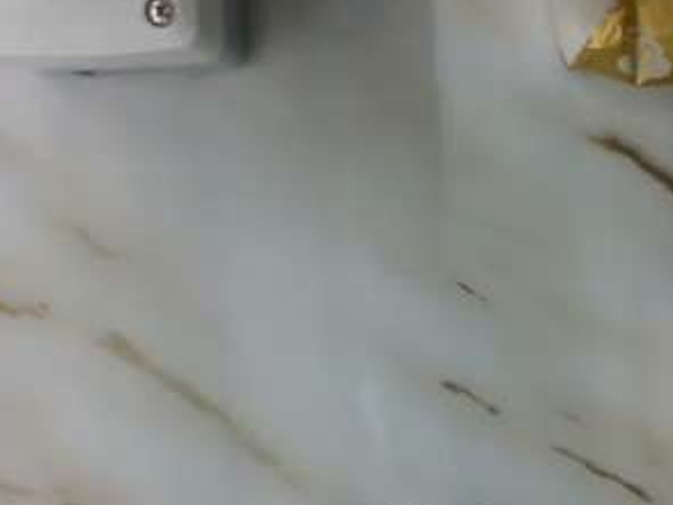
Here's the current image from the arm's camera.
- Quick one: depth of the spot at pixel (414, 145)?
A. 240 millimeters
B. 339 millimeters
C. 478 millimeters
- B
- Quick one: depth of the spot at pixel (21, 154)?
A. 349 millimeters
B. 160 millimeters
C. 516 millimeters
D. 237 millimeters
- A
- Camera-to-spot at pixel (161, 131) range?
A. 537 millimeters
B. 345 millimeters
- B
- Has the spot at pixel (1, 483) got more than 600 millimeters of space between it and the camera?
A. No
B. Yes
- A
- camera to the spot at pixel (536, 79) distance pls
A. 333 millimeters
B. 182 millimeters
- A
